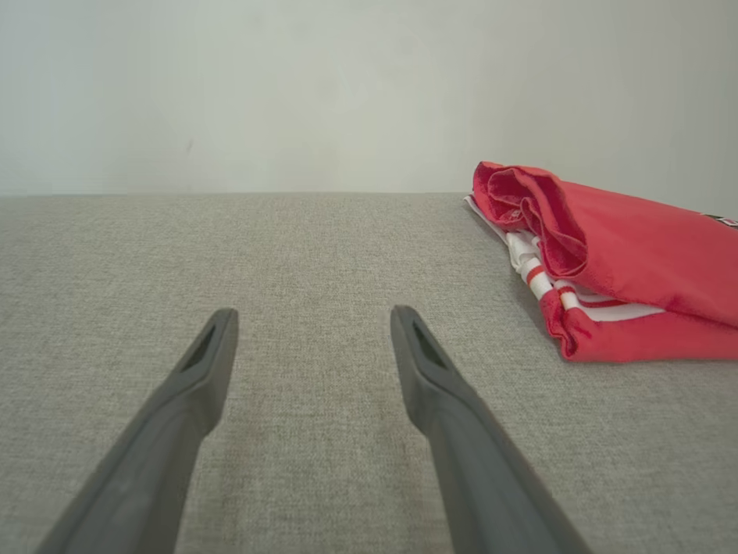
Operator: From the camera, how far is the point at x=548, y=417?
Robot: 147 mm
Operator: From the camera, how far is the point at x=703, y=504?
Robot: 125 mm
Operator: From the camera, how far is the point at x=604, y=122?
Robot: 531 mm
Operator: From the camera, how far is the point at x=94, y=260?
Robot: 207 mm
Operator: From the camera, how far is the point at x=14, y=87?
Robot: 424 mm
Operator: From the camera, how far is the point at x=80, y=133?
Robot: 459 mm
